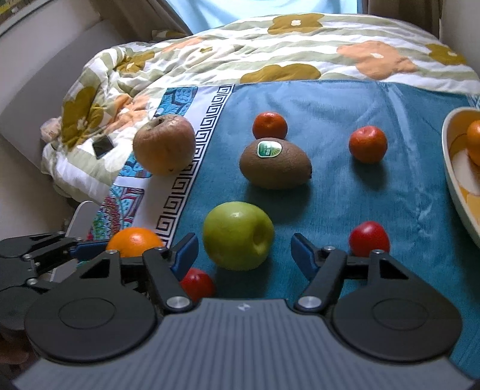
[request] If this image were displayed normally, would the part of the blue towel seen at (x=404, y=194) show up on the left or right half?
[reply] Right.
[request] Sliding the blue towel seen at (x=404, y=194) straight sideways out of the frame, which way is the longer trip, right or left?
[reply] Left.
[request] Sweeping your gaze down the frame from its upper edge, which would you notice first, the smaller orange seen at (x=269, y=125) or the green apple?
[reply] The smaller orange.
[request] A laser rangefinder at the camera fires one pulse that strikes both the green apple and the smaller orange seen at (x=269, y=125). Does the reflection off the green apple come back earlier?
[reply] Yes.
